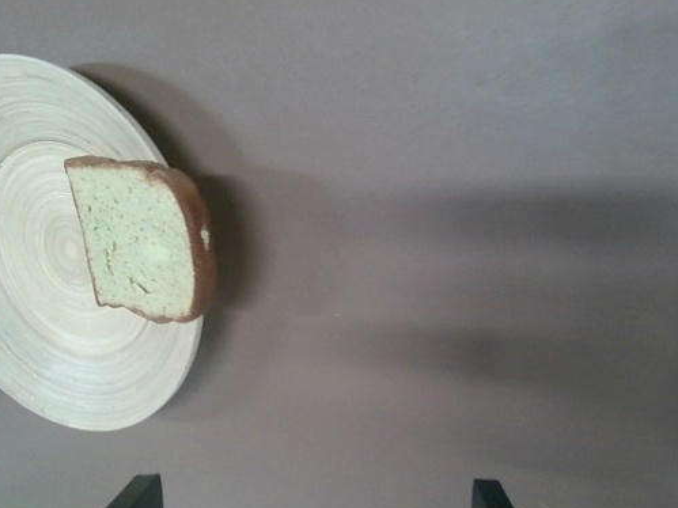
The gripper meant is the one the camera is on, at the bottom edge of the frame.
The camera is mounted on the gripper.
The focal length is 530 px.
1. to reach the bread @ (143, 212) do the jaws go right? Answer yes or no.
No
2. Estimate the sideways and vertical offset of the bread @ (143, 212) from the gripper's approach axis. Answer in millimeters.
Left by 129 mm, up by 95 mm
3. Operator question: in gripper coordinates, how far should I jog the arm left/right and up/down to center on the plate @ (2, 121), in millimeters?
Left by 263 mm, up by 169 mm
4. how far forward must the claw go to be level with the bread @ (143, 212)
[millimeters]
197 mm
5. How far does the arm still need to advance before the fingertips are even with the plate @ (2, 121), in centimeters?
26.5 cm
